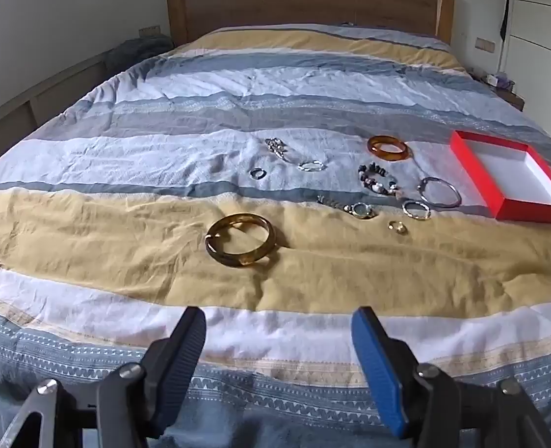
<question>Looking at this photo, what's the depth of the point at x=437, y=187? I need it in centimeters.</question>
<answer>roughly 41.0 centimeters</answer>
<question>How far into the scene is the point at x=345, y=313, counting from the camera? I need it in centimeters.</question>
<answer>roughly 25.8 centimeters</answer>
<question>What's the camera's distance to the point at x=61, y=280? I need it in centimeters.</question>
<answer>roughly 28.7 centimeters</answer>
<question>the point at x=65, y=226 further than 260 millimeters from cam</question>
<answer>yes</answer>
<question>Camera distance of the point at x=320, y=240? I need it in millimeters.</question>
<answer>roughly 323 millimeters</answer>
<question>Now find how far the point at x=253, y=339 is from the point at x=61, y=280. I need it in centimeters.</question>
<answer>roughly 24.3 centimeters</answer>
